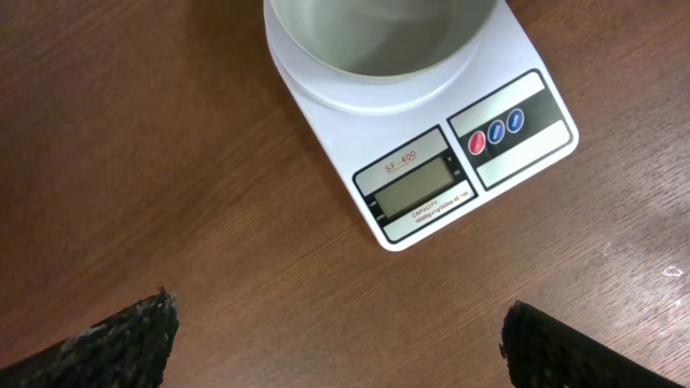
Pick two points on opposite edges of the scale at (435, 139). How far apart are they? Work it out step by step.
True size ≈ 15.1 cm
Edges: (317, 135), (515, 20)
Size in the image = √((515 - 317)² + (135 - 20)²) = 229 px
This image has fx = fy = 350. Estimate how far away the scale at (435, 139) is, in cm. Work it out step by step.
Distance from the camera = focal length · true size / size in the image = 350 · 15.1 / 229 = 23.1 cm
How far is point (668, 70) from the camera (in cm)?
24.3
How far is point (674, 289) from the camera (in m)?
0.241
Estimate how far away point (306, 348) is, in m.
0.257
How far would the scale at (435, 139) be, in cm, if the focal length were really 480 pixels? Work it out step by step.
Distance from the camera = focal length · true size / size in the image = 480 · 15.1 / 229 = 31.7 cm
